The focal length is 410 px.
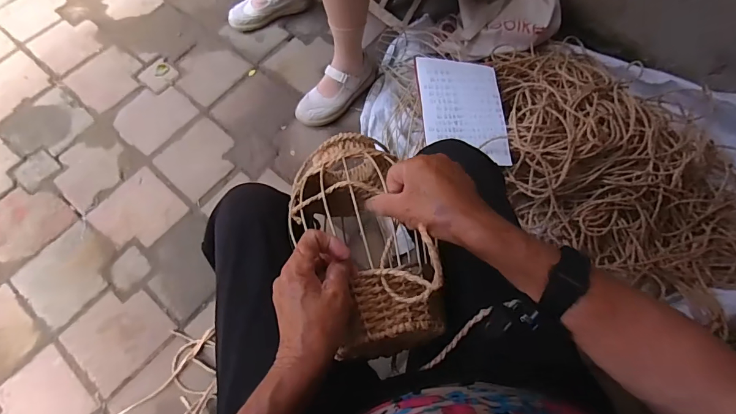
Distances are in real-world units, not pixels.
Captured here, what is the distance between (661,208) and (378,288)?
0.857m

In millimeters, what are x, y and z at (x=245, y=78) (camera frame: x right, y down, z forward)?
(-354, -371, 1198)

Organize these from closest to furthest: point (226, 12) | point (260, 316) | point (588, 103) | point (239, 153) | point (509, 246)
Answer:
point (509, 246), point (260, 316), point (588, 103), point (239, 153), point (226, 12)

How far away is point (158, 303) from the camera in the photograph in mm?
939

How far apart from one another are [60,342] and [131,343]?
16.7 centimetres

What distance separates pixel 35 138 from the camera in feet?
3.752

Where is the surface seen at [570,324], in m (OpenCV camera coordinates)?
(0.161, 0.093, 0.329)

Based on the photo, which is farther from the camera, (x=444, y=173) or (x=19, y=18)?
(x=19, y=18)

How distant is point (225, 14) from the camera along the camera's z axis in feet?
4.227

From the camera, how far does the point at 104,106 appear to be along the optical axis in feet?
3.869

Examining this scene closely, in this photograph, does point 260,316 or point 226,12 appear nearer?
point 260,316

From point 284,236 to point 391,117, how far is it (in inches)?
26.94

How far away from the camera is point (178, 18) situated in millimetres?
1303

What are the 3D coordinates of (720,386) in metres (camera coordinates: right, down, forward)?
(0.237, 0.121, 0.279)

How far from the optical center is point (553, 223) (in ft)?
3.042

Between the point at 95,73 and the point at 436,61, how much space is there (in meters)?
1.002

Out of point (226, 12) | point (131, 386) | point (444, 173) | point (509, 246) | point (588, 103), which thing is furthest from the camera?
point (226, 12)

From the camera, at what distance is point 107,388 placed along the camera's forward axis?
863 millimetres

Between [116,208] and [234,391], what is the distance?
0.833 m

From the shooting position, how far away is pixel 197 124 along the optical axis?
113.8 cm

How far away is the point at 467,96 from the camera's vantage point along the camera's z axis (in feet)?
3.022

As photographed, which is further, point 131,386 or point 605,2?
point 605,2

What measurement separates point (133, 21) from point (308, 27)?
56.1 centimetres
